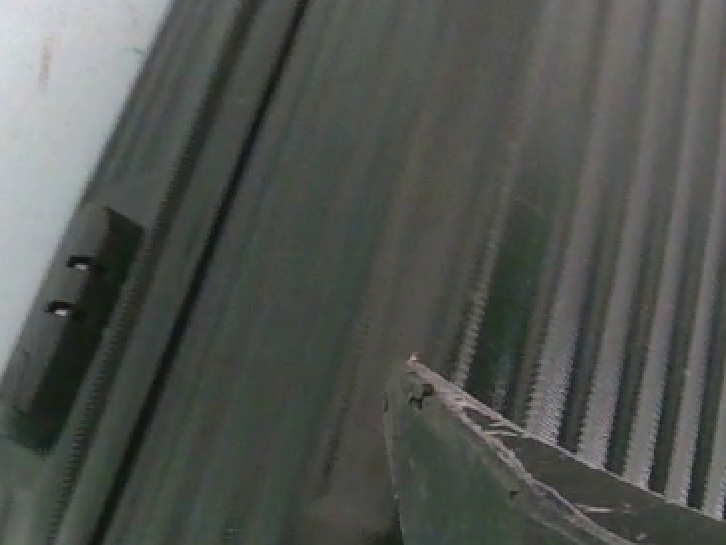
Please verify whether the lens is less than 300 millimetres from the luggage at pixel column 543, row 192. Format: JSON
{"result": true}
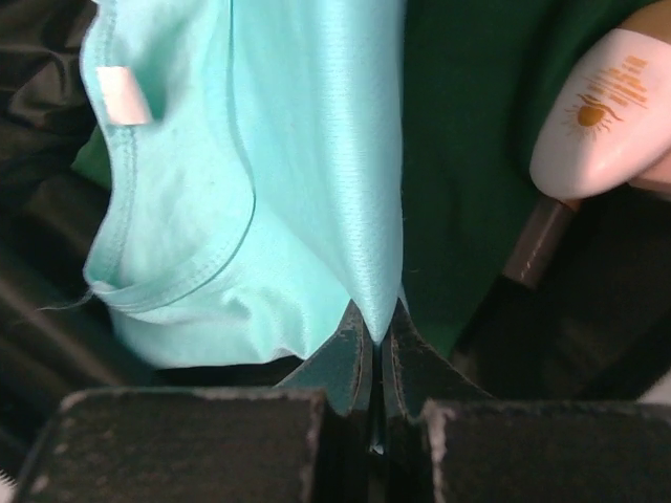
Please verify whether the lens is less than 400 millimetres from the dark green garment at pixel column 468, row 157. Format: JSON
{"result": true}
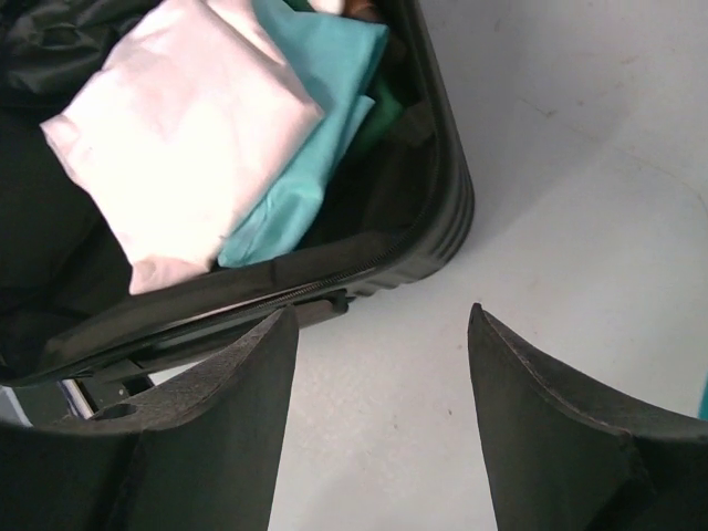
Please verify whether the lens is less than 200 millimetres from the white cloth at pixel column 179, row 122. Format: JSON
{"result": false}
